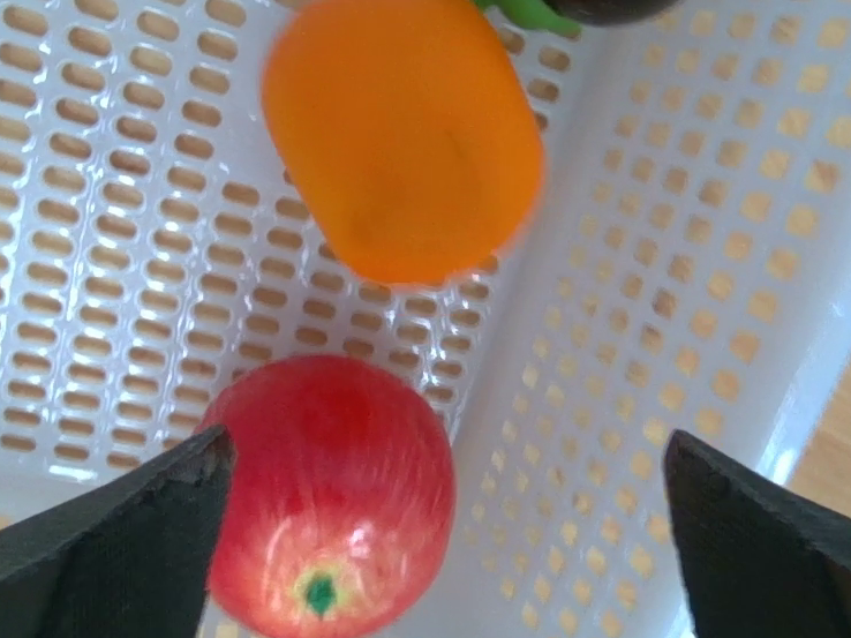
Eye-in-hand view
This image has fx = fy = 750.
<question>If the photo were rotated 90 degrees clockwise, which would be further left: the orange located at (x=403, y=129) or the red apple?
(1) the orange
(2) the red apple</question>
<answer>2</answer>
<question>Scanning this photo from bottom to top, which do you reach first, the red apple or the orange located at (x=403, y=129)?
(1) the orange
(2) the red apple</question>
<answer>2</answer>
